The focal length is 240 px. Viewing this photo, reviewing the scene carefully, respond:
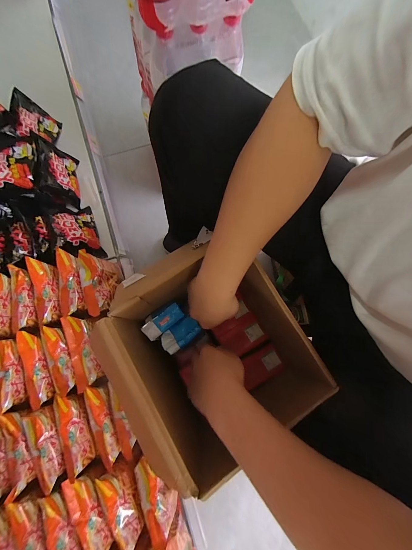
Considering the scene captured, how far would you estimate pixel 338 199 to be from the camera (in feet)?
1.007

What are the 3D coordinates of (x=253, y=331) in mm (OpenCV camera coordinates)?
(108, 128, 540)

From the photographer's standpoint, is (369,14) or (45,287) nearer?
(369,14)

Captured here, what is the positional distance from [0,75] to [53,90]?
0.535ft

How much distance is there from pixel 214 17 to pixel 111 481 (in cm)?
78.0

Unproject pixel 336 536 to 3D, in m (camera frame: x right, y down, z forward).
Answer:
(0.120, 0.240, 0.219)

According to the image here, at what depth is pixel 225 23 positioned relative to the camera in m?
0.394

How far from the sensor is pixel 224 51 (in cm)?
44.4

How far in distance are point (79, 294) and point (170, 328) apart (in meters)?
0.200

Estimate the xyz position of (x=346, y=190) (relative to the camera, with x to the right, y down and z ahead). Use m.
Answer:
(0.176, -0.106, 0.297)

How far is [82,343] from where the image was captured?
1.523ft

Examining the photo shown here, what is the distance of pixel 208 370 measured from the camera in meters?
0.335

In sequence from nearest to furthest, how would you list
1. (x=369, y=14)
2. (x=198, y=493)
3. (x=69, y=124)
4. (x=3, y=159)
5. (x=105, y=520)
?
(x=369, y=14) → (x=198, y=493) → (x=105, y=520) → (x=3, y=159) → (x=69, y=124)

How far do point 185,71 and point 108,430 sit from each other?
56.8 centimetres

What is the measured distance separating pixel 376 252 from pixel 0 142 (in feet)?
2.592

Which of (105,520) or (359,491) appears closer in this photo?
(359,491)

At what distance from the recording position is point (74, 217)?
1.926 ft

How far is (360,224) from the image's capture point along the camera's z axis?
0.266m

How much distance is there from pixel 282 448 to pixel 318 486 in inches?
1.71

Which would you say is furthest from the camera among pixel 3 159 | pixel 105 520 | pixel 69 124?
pixel 69 124

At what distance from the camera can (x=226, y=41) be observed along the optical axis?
16.72 inches

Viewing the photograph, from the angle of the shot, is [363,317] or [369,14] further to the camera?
[363,317]

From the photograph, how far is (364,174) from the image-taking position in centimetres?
27.2
